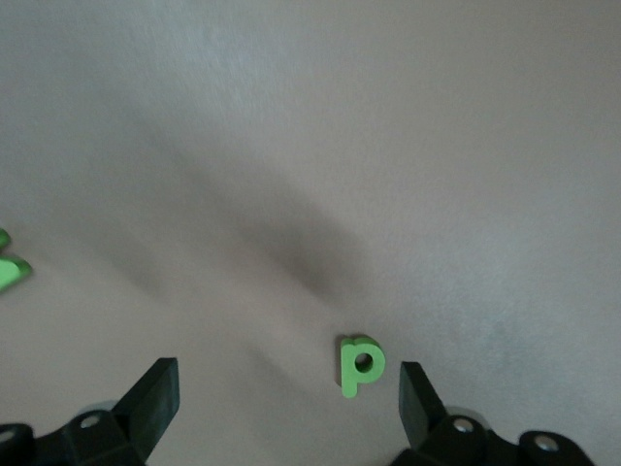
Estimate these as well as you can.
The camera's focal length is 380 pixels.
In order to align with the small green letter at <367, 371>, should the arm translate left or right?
Right.

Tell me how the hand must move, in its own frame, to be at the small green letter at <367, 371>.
1.6 inches to the right, 0.8 inches down and 2.1 inches forward.

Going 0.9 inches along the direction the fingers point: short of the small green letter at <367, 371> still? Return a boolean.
True

